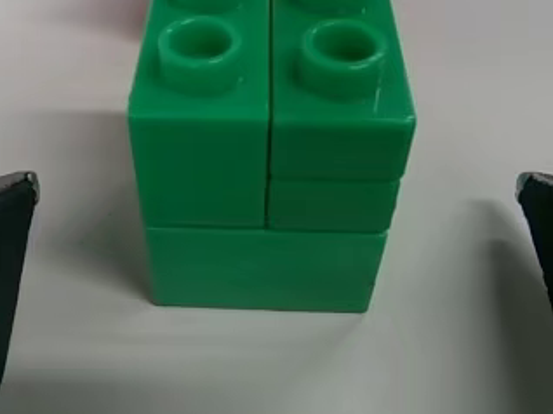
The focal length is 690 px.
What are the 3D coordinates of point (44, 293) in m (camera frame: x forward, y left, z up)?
(0.096, 0.033, -0.012)

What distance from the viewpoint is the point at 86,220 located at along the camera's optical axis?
0.344ft

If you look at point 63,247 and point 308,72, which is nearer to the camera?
point 308,72

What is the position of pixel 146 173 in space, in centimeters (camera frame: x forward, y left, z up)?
(7.9, 1.5, 0.4)

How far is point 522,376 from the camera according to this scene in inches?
3.78

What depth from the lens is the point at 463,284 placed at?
10.4 cm

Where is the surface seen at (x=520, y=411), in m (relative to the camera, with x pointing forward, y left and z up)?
(0.093, -0.031, -0.026)

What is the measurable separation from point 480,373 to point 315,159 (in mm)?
40

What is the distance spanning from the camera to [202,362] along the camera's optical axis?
0.304 ft

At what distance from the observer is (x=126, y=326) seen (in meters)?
0.095

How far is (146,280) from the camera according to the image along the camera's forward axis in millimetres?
100

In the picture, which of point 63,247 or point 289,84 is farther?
point 63,247

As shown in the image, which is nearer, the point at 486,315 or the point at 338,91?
the point at 338,91

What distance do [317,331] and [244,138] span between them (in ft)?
0.112

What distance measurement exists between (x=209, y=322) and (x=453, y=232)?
0.041 m

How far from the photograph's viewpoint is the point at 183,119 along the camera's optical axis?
7.4 centimetres

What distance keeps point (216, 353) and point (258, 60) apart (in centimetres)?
4.0

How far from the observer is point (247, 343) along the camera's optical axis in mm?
95

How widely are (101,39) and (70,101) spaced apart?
20mm

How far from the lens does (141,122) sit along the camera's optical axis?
74 mm

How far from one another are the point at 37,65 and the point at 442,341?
8.8 cm
